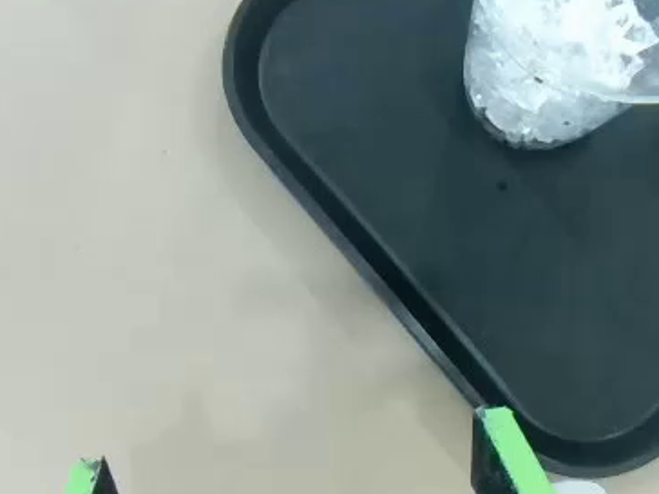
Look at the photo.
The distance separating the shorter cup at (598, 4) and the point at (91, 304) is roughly 243 mm.
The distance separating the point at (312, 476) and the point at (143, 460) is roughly 74 mm.
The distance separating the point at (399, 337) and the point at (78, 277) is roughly 144 mm.
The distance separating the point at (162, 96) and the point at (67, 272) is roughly 91 mm.
